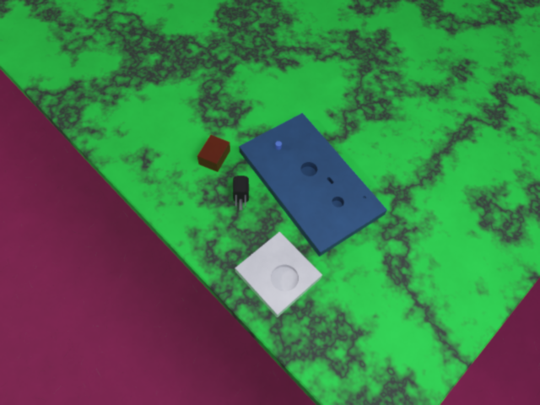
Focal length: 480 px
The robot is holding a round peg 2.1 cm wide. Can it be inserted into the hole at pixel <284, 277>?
yes
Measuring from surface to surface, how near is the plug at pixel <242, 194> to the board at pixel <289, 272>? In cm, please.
5.6
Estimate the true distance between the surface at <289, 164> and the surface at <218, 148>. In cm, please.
10.5
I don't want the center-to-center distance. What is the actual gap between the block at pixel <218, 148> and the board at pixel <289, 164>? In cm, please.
1.3
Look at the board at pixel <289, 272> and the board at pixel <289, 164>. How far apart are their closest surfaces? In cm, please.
2.0
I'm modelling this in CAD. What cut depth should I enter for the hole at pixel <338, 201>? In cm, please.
1.2
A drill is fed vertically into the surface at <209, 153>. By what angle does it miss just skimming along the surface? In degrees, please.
90
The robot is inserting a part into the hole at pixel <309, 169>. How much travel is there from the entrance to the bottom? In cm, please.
1.2
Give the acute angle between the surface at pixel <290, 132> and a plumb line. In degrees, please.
90
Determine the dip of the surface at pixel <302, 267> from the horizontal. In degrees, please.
0
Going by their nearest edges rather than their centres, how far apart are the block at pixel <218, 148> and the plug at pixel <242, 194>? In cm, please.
3.5
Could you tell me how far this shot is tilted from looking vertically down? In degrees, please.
28
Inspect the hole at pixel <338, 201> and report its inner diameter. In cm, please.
1.7
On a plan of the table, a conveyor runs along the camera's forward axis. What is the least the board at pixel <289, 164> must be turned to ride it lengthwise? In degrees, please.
37
